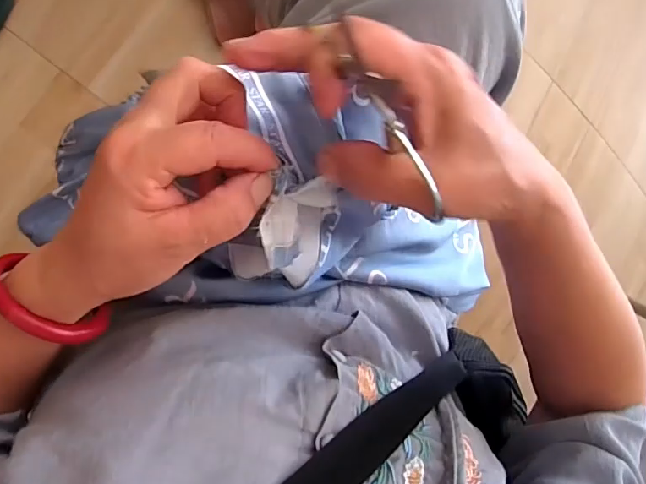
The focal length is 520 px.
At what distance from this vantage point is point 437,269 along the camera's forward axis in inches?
15.68

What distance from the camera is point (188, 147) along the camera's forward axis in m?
0.200

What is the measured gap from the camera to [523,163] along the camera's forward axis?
214 millimetres

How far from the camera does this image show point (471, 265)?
1.411 feet

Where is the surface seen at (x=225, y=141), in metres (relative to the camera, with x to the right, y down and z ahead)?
(-0.040, -0.041, 0.207)

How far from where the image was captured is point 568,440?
0.939 feet

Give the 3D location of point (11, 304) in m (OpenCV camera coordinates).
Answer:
(-0.156, 0.037, 0.229)

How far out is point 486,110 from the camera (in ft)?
0.655

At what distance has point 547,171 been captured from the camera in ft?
0.751

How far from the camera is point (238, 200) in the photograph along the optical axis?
0.714ft

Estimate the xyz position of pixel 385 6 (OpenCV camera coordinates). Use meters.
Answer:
(0.044, -0.140, 0.293)

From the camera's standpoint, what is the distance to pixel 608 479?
25.0 cm
